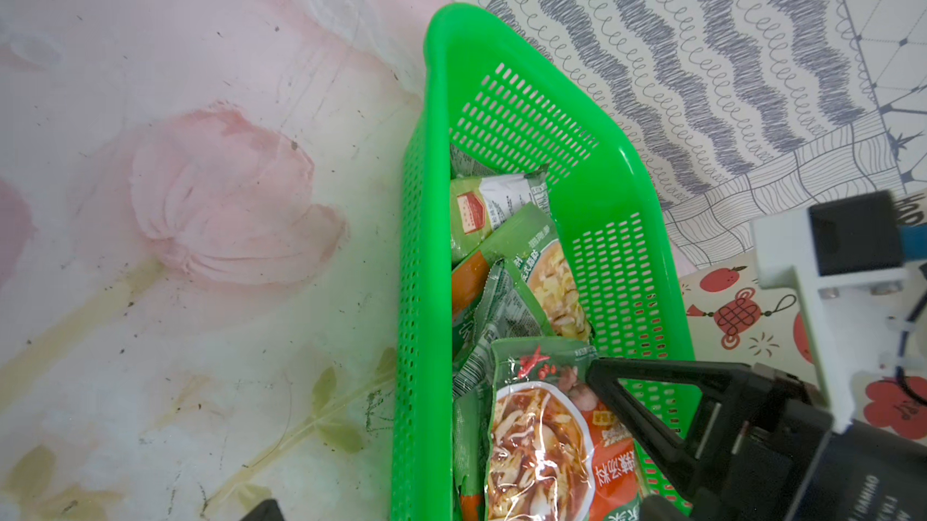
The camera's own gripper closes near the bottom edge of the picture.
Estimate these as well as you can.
Going 20 cm along the direction the fingers point: short of the green packet at (562,470) still? Reply YES or NO.
NO

How much do the fingers need to go left or right to get in line with the green basket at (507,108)? No need to be exact.
right 4 cm

Is the green packet at (562,470) on the left or right of the gripper as seen in the photo?
right

Teleop check — nudging the hand 39 cm forward, would it still be short of the green basket? Reply YES or NO.
NO

Need the vertical delta between the gripper's pointing axis and the green basket in end-effector coordinates. No need to be exact.
up 9 cm

